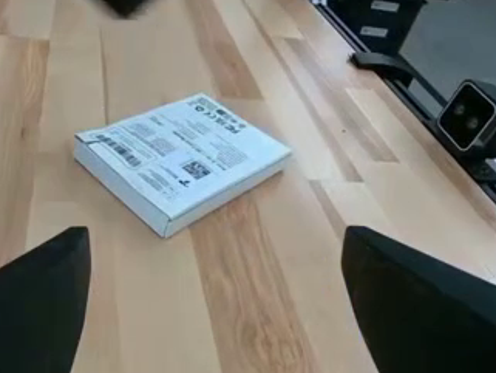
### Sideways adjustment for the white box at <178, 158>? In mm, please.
10mm to the left, roughly.

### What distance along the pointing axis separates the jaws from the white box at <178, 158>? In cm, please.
Approx. 21.4cm.

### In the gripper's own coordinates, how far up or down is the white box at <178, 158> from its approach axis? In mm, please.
It's 55mm down in the gripper's frame.

